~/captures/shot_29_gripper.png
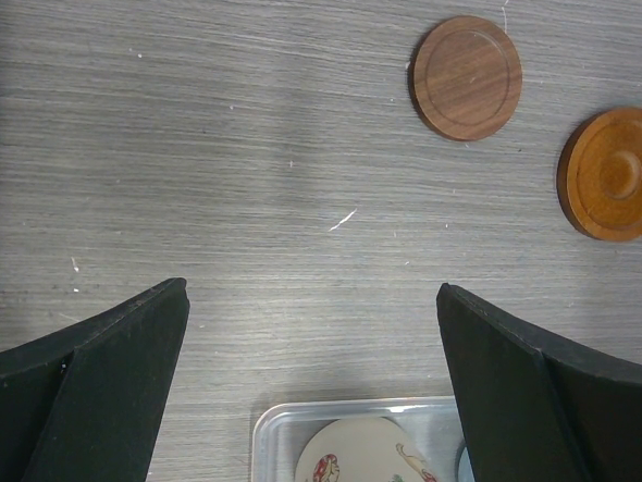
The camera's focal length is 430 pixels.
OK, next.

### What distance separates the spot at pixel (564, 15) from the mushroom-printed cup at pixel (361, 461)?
0.364 metres

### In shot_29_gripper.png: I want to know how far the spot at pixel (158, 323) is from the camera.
0.122 metres

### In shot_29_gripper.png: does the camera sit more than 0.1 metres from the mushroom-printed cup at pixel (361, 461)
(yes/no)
yes

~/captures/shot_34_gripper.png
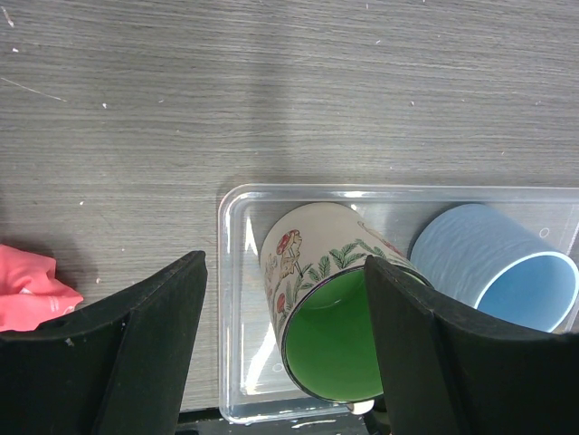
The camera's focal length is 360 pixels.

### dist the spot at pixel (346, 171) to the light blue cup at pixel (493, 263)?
0.127 metres

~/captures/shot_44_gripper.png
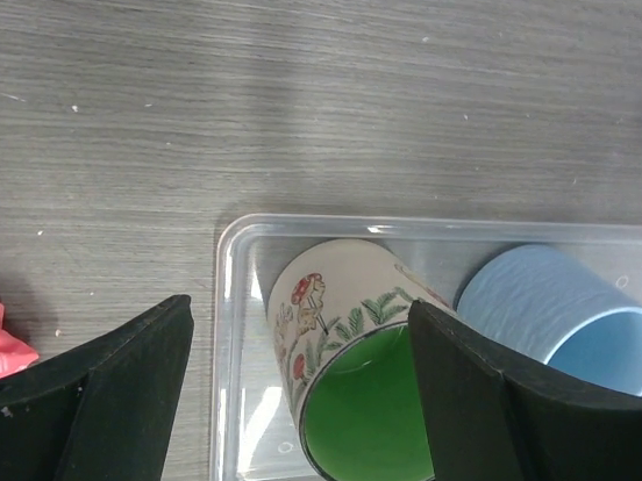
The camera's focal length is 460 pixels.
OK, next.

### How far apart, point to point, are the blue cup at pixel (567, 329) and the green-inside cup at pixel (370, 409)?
0.122 metres

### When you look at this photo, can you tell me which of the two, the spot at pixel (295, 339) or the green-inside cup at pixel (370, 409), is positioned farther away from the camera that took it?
the green-inside cup at pixel (370, 409)

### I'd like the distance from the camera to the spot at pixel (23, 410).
0.059 metres

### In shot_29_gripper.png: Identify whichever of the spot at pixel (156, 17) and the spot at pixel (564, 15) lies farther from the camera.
the spot at pixel (564, 15)

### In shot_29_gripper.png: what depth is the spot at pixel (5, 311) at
0.279 metres

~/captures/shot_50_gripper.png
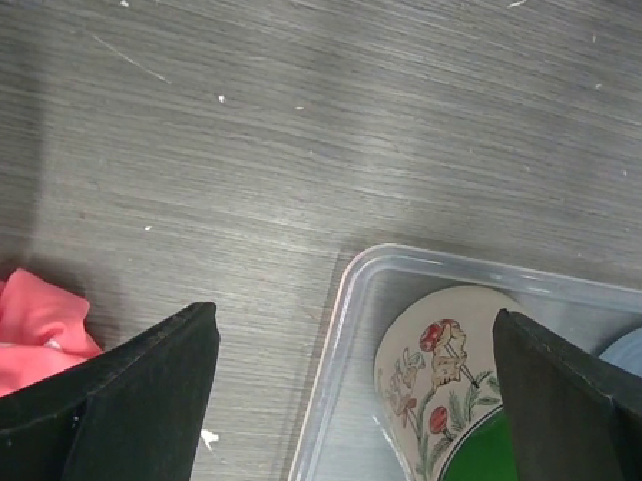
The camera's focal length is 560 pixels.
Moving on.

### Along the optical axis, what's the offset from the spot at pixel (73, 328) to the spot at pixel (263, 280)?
0.040 metres

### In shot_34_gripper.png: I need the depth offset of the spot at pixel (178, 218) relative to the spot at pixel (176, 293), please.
0.165 metres

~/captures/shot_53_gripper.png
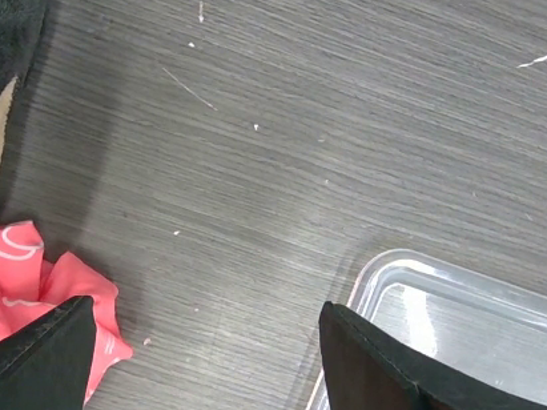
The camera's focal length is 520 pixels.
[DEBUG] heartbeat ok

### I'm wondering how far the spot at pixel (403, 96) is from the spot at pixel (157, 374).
0.209 metres

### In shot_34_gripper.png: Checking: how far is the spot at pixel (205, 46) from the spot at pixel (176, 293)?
0.187 metres

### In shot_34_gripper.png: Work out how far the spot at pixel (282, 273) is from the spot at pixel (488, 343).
0.174 metres

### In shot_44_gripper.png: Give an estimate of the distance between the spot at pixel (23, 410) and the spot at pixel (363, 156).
0.243 metres

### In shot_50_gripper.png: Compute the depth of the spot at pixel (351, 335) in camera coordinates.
0.316 metres

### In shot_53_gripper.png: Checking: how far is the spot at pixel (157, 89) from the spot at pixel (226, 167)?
0.056 metres

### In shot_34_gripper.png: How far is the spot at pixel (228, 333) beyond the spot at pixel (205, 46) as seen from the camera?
0.089 metres

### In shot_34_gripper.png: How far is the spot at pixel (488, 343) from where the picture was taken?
0.058 metres

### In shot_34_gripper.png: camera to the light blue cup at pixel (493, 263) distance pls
0.251 metres

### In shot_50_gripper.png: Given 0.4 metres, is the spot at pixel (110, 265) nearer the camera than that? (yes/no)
yes

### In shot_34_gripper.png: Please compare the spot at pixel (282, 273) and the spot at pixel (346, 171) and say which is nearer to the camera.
the spot at pixel (282, 273)

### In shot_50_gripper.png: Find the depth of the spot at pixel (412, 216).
0.299 metres

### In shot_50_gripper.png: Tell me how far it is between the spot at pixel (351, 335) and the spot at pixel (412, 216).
0.075 metres

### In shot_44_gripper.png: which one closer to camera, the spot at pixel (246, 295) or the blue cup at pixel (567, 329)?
the blue cup at pixel (567, 329)

